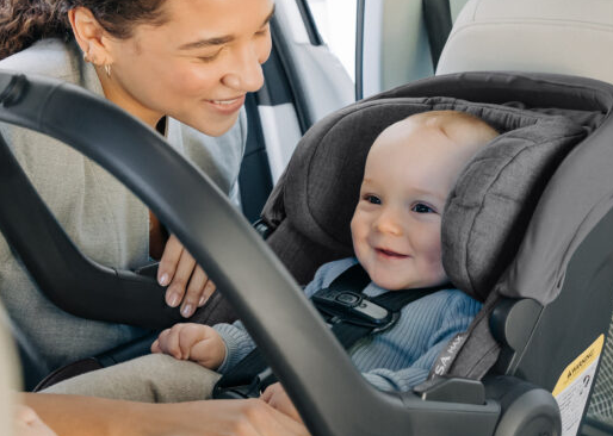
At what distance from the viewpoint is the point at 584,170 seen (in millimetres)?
1083

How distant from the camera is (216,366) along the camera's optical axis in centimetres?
135

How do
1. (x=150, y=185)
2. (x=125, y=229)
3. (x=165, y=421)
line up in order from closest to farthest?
1. (x=150, y=185)
2. (x=165, y=421)
3. (x=125, y=229)

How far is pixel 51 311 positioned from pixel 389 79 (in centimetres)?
133

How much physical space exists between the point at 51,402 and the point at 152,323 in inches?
16.3

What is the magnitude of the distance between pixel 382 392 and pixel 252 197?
176cm

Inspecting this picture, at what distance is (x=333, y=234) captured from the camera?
1536 millimetres

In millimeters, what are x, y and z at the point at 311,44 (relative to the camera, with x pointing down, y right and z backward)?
(-464, 15, -2438)

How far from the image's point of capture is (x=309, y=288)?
154cm

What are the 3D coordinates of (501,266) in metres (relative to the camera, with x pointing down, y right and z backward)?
(0.06, 0.25, -1.17)

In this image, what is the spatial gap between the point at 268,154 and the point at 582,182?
150 centimetres

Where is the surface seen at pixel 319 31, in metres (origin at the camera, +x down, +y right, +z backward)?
(-0.50, 0.03, -2.45)

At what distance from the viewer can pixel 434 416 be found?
0.83 m

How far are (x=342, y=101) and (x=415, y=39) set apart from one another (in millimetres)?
265

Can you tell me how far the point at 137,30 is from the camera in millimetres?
1261

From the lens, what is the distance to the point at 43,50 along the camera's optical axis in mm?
1397

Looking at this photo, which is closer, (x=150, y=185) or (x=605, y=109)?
(x=150, y=185)

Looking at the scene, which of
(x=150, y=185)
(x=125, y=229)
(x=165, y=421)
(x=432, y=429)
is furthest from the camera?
(x=125, y=229)

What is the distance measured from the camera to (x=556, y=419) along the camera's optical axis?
0.97m

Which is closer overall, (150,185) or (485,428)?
(150,185)

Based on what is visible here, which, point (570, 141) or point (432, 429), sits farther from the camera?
point (570, 141)

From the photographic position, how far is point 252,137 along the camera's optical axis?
2486 mm

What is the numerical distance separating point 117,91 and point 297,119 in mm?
1122
